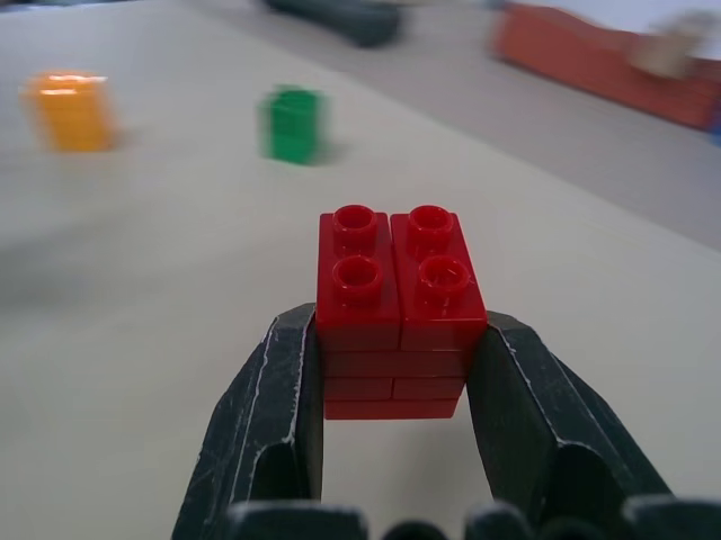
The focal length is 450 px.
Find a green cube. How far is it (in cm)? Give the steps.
Location: (291, 113)
Edge pixels: (292, 87), (292, 162)
Size in the image = 162 - 87 = 75 px
True size ≈ 4.8 cm
Depth = focal length · true size / size in the image = 450 · 4.8 / 75 = 28.8 cm
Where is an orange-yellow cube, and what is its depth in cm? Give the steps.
Location: (65, 98)
Edge pixels: (67, 71), (72, 150)
Size in the image = √((72 - 67)² + (150 - 71)²) = 79 px
True size ≈ 4.9 cm
Depth = focal length · true size / size in the image = 450 · 4.9 / 79 = 27.9 cm
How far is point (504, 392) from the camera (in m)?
0.07
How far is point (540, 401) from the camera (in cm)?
6.2
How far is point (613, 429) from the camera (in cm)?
6.0
